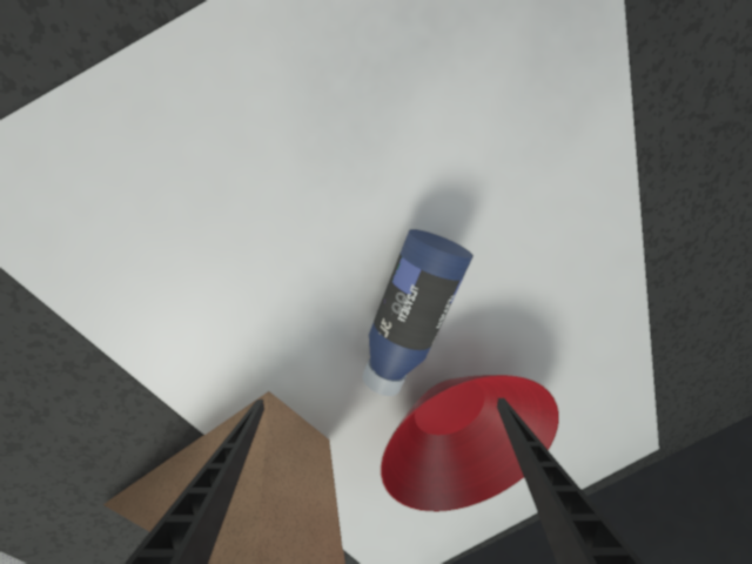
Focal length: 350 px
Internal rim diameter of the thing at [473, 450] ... 15.1 cm
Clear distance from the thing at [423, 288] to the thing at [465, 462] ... 1.5 cm
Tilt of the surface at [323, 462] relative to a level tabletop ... 90°
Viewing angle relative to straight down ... 29°
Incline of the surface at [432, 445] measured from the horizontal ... 45°
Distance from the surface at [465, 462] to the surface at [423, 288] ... 21.2 cm
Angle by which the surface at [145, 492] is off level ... 90°
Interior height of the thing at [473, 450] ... 4.6 cm
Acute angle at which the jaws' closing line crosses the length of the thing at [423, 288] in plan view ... 70°
